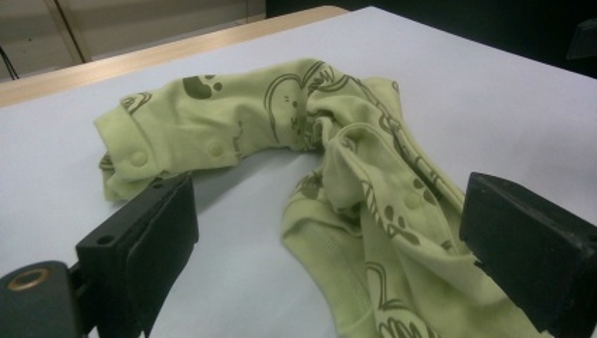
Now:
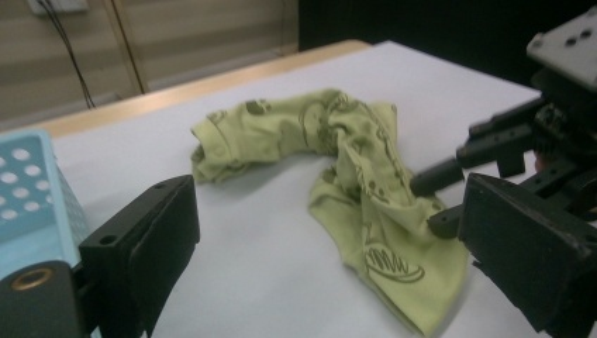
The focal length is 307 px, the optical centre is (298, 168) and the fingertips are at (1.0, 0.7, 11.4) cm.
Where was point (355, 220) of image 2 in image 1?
[352, 256]
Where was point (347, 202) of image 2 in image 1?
[338, 227]
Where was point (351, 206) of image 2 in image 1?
[345, 233]
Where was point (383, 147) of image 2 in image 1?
[392, 141]
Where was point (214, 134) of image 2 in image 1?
[129, 130]
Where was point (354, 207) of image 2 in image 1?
[349, 235]
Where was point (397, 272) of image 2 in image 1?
out of view
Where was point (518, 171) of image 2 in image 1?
out of view
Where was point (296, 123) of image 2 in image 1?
[260, 109]
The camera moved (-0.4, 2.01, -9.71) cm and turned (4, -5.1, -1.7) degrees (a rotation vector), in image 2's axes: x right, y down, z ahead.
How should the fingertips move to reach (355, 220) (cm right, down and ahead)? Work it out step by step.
Match in image 1: (352, 256)
Lens distortion: small
With the camera's turn undone = (352, 256) rotated by (-4, 5.1, 1.7) degrees = (379, 284)
Parallax in y = 284 − 220 = 64 px
Pixels from centre = 284 − 168 = 116 px
Depth = (focal length × move down − pixels from centre × move ahead) ÷ parallax = (307 × 2.01 − 116 × (-9.71)) ÷ 64 = (617.07 − (-1126.36)) ÷ 64 = 1743.43 ÷ 64 = 27.2 cm
Right of the camera = (x − centre x) × depth ÷ focal length = (355 − 298) × 27.2 ÷ 307 = 5.1 cm
Down from the camera = (y − centre y) × depth ÷ focal length = (220 − 168) × 27.2 ÷ 307 = 4.6 cm
Offset = (right, down, depth) − fingertips = (5.1, 4.6, 27.2) − (1.0, 0.7, 11.4) = (4.1, 3.9, 15.8) cm
Is that point where the fingertips would close? no
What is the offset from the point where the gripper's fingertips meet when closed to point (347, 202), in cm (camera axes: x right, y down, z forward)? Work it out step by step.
Match in image 1: (338, 227)
Lens distortion: small
With the camera's turn undone = (338, 227) rotated by (-4, 5.1, 1.7) degrees = (365, 252)
Parallax in y = 252 − 202 = 50 px
Pixels from centre = 252 − 168 = 84 px
Depth = (focal length × move down − pixels from centre × move ahead) ÷ parallax = (307 × 2.01 − 84 × (-9.71)) ÷ 50 = (617.07 − (-815.64)) ÷ 50 = 1432.71 ÷ 50 = 28.7 cm
Right of the camera = (x − centre x) × depth ÷ focal length = (347 − 298) × 28.7 ÷ 307 = 4.6 cm
Down from the camera = (y − centre y) × depth ÷ focal length = (202 − 168) × 28.7 ÷ 307 = 3.2 cm
Offset = (right, down, depth) − fingertips = (4.6, 3.2, 28.7) − (1.0, 0.7, 11.4) = (3.6, 2.5, 17.3) cm
Is that point where the fingertips would close? no
